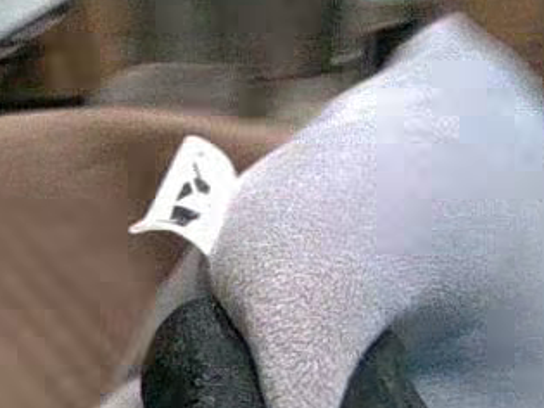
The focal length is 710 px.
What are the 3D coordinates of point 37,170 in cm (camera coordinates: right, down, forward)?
(-19.6, -2.8, 58.3)

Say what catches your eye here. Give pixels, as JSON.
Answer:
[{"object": "small white label", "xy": [192, 191]}]

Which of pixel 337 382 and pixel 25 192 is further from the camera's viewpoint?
pixel 25 192

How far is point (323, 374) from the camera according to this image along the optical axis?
2.68 inches

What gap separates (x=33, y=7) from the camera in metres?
1.072

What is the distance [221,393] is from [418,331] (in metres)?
0.034

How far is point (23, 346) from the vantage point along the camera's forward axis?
506mm

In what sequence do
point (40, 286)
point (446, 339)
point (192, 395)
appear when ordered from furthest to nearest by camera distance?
point (40, 286) → point (446, 339) → point (192, 395)

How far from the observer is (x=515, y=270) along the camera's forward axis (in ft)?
0.360

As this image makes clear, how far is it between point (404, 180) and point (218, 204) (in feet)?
0.089

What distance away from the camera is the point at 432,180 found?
0.356ft

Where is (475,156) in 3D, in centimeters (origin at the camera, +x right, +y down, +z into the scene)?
(3.4, -0.8, 12.4)

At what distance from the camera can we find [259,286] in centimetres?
7.8

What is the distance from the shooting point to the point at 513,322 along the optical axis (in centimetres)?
10.8

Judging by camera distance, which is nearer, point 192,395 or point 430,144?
point 192,395

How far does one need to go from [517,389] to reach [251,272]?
0.053m

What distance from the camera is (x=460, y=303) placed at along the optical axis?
0.322 ft
